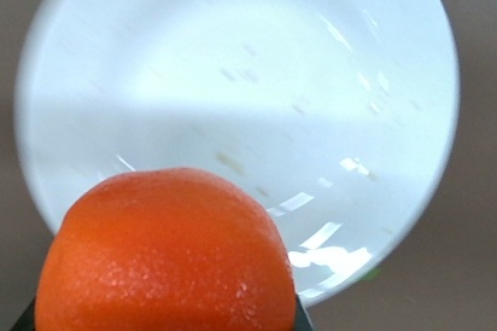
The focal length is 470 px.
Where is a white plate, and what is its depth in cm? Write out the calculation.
Pixel: (241, 57)
Opposite edges: (37, 16), (452, 137)
Size in the image = √((452 - 37)² + (137 - 16)²) = 432 px
Physical size ≈ 24.3 cm
Depth = focal length · physical size / size in the image = 470 · 24.3 / 432 = 26.4 cm
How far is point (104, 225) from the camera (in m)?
0.122
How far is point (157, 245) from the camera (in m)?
0.117
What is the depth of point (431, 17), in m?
0.246
